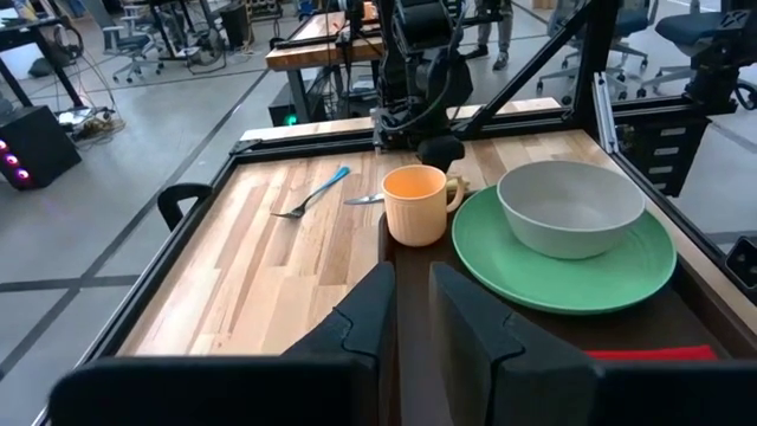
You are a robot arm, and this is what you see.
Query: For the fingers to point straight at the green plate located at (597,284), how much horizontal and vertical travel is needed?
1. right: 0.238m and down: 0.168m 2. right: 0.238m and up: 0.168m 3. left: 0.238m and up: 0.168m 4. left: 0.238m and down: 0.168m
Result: 1
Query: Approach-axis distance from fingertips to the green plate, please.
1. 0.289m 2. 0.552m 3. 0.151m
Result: 1
